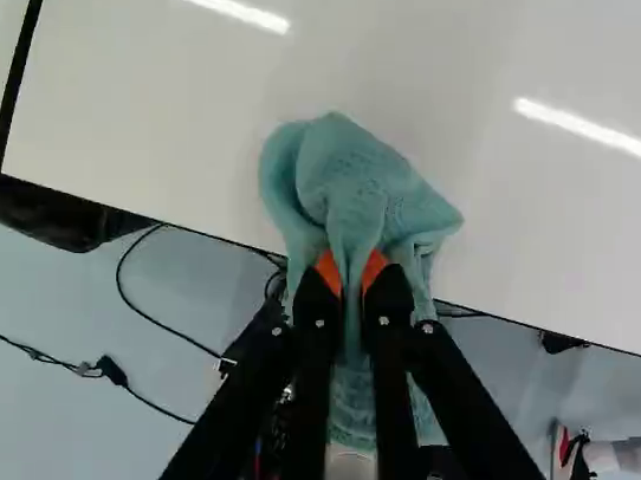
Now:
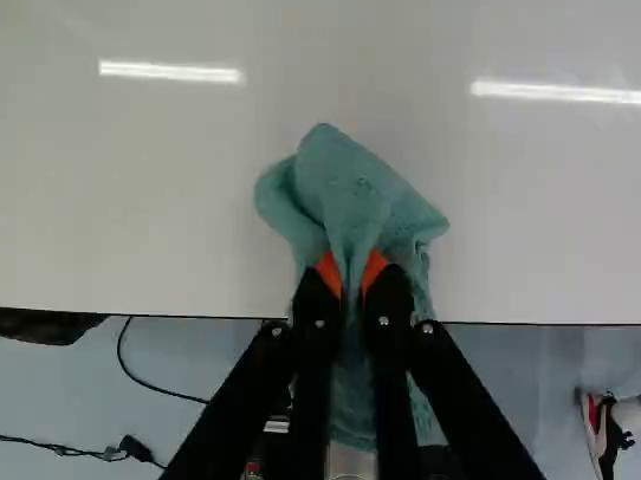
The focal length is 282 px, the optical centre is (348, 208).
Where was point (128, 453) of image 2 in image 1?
[103, 372]
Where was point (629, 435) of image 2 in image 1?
[594, 475]
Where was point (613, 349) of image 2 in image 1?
[599, 391]
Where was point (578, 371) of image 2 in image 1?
[560, 404]
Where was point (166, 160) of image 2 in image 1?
[312, 71]
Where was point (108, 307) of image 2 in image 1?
[202, 224]
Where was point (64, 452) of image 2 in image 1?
[37, 356]
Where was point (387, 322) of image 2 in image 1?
on the gripper
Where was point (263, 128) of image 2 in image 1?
[434, 64]
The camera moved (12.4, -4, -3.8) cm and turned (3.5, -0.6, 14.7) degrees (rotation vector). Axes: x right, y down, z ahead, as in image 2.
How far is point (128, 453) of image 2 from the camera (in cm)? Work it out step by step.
Same point in image 1: (103, 372)
Lens distortion: too large to triangulate
Depth by eye ≈ 103.4 cm
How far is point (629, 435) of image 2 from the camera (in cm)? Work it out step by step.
Same point in image 1: (594, 475)
Lens distortion: too large to triangulate
Depth by eye ≈ 90.2 cm
